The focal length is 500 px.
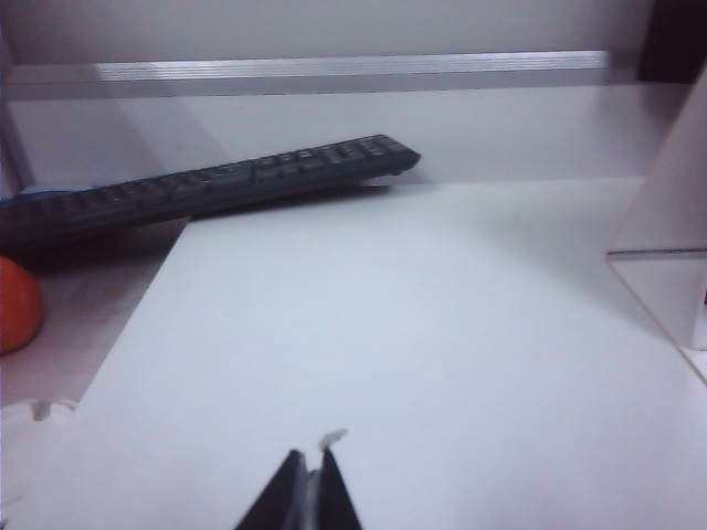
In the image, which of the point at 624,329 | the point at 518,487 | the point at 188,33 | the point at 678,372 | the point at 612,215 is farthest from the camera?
the point at 188,33

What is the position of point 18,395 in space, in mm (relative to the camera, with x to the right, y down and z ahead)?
(-210, 79, 306)

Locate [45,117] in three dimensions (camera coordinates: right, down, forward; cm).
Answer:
(-33.1, -15.6, 52.6)

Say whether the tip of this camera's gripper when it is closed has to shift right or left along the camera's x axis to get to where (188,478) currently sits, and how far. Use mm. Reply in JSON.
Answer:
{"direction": "left", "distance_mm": 65}

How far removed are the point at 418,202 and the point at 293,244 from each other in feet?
0.447

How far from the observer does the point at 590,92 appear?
1.766ft

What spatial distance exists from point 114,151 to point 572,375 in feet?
1.672

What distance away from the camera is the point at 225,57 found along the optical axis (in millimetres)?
539

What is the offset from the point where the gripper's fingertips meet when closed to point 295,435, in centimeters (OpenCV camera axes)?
(-2.2, 4.1, 13.8)

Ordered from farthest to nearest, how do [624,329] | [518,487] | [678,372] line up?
[624,329] > [678,372] > [518,487]

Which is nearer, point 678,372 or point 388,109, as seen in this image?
point 678,372

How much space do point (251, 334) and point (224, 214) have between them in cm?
18.7

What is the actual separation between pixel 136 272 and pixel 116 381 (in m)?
0.185

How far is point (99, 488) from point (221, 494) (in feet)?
0.170

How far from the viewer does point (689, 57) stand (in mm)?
484

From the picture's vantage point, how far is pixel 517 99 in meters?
0.538

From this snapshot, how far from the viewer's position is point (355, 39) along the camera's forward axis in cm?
53.5

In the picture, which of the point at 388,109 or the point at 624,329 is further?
the point at 388,109

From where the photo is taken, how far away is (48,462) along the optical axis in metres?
0.223

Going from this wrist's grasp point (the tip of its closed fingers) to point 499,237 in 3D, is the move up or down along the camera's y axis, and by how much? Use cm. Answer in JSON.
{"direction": "up", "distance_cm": 6.1}

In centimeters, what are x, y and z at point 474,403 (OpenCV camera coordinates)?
(5.5, 6.8, 24.8)

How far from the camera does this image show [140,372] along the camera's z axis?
272 mm

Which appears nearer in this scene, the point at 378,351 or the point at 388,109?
the point at 378,351

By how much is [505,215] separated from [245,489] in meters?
0.321

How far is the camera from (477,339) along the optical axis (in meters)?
0.292

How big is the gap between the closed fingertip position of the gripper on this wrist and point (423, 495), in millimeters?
128

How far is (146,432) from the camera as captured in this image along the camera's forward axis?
0.775ft
